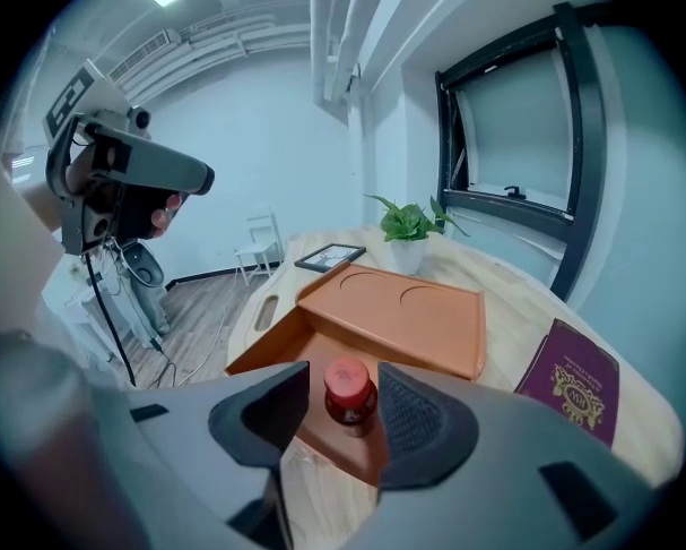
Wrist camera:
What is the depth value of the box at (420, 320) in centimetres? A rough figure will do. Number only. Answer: 19
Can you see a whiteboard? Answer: no
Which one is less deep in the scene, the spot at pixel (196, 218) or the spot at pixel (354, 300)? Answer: spot at pixel (354, 300)
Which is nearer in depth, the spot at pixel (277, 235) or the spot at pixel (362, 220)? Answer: spot at pixel (362, 220)
